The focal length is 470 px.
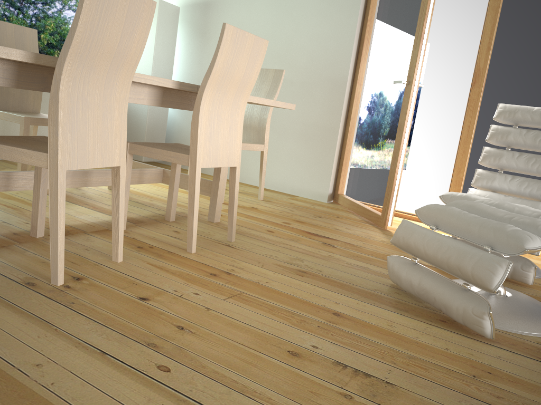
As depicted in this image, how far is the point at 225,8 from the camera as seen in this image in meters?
4.40

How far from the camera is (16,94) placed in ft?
10.4

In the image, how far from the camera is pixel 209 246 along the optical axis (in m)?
2.27

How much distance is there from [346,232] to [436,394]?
1776 millimetres

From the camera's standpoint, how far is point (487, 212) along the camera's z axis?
1953 millimetres

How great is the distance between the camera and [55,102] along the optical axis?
1.49 meters

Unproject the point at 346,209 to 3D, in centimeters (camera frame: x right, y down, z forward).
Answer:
(62, 17, 382)

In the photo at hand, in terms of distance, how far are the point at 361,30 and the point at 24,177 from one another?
9.28 ft

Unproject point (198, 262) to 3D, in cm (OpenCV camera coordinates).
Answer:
(-31, 32, 201)

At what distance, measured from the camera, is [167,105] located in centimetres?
226

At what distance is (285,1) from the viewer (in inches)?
161

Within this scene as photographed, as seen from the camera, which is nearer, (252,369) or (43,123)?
(252,369)

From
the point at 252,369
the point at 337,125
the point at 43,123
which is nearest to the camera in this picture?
the point at 252,369

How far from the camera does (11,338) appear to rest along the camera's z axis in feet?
3.99

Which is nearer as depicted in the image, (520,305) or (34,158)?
(34,158)

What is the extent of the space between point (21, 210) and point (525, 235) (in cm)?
231

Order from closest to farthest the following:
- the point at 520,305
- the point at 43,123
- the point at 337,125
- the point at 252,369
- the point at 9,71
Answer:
the point at 252,369
the point at 9,71
the point at 520,305
the point at 43,123
the point at 337,125

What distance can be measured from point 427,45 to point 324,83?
27754 mm

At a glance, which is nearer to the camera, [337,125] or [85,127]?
[85,127]

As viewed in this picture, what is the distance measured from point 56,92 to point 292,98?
2800 mm

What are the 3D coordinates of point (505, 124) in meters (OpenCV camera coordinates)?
(1.71, -0.47, 3.41)

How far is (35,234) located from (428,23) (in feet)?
8.52

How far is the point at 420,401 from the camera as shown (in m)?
1.21
